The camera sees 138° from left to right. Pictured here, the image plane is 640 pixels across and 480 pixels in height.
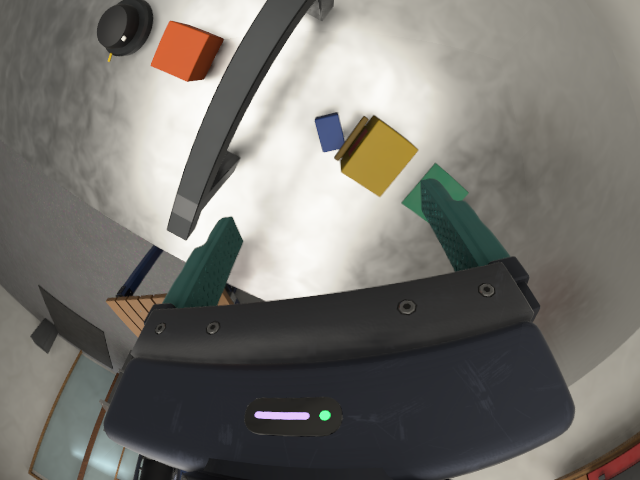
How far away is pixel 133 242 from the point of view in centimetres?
165.5

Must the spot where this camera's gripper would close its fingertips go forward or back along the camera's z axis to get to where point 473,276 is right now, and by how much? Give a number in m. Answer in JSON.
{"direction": "back", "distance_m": 0.092}

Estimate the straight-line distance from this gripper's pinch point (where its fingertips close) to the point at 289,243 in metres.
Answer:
0.34

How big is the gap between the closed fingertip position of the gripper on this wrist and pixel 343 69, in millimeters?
275

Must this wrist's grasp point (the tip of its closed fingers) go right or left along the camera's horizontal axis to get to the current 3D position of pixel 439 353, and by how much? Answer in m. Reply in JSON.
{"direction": "right", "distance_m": 0.020}

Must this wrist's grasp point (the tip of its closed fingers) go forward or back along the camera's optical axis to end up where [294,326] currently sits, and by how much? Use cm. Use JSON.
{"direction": "back", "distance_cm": 9.1}

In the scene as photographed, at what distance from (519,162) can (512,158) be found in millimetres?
20

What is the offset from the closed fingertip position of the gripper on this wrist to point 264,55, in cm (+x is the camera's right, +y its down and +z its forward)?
(-4.9, -13.7, 2.8)

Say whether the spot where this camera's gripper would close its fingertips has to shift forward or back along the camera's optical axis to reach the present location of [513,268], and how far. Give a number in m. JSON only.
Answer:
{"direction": "back", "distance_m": 0.082}

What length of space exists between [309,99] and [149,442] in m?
0.39

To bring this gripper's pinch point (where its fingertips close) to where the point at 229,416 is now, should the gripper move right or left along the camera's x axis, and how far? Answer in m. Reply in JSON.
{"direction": "left", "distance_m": 0.022}

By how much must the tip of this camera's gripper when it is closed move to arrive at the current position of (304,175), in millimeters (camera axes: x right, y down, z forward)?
(-28, -86, 259)

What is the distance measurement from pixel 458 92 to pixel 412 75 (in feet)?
0.25

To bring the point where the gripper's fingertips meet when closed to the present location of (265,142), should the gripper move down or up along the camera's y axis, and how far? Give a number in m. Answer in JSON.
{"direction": "up", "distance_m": 0.132}

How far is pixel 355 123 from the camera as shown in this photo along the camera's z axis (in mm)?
360

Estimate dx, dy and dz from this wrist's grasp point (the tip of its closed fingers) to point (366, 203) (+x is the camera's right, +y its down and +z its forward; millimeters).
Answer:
(74, -45, 284)

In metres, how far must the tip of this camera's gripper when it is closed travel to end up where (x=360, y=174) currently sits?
0.22

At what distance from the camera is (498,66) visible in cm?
28.2

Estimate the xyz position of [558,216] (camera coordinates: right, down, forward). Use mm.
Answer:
(533, -53, 423)

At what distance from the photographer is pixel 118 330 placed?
8.096 ft
